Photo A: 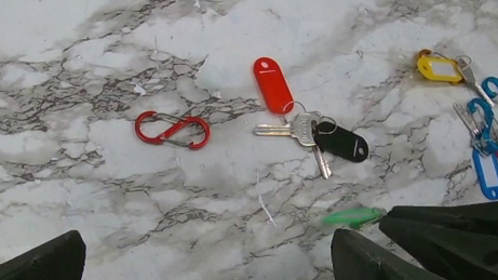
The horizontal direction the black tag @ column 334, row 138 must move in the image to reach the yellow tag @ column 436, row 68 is right.
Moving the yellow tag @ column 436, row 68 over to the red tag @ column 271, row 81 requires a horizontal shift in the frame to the left.
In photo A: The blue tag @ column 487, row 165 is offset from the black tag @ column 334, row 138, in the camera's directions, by 14.0 cm right, 1.8 cm down and 3.7 cm forward.
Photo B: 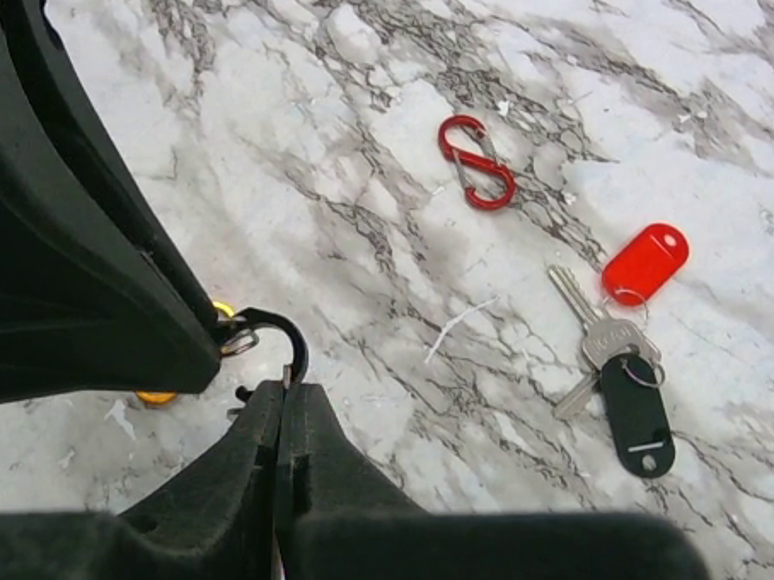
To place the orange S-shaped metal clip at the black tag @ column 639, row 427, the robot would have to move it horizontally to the right in the image.
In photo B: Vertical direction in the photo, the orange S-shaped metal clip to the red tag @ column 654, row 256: down.
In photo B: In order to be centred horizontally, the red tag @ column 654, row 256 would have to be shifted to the left.
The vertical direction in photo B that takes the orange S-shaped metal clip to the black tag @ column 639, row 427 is down.
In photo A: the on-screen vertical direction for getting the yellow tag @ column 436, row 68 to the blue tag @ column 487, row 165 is down
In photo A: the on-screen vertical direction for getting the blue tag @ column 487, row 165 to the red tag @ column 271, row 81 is up
